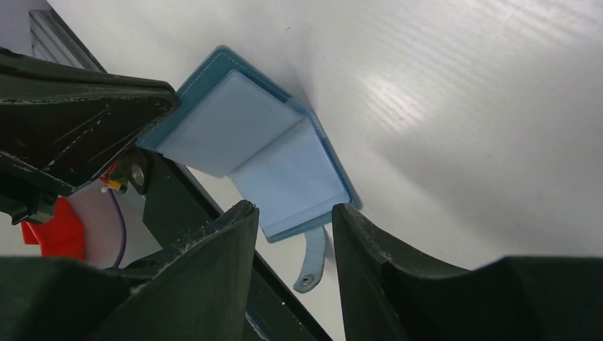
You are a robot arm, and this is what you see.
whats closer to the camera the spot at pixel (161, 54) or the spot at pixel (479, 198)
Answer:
The spot at pixel (479, 198).
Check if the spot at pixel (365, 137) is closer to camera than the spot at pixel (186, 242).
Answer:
No.
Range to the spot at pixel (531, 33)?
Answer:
0.140 m.
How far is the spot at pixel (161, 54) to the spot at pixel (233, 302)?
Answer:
0.304 m.
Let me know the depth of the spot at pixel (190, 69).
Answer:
0.300 m.
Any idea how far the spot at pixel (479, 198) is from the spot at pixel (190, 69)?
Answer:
0.271 m.
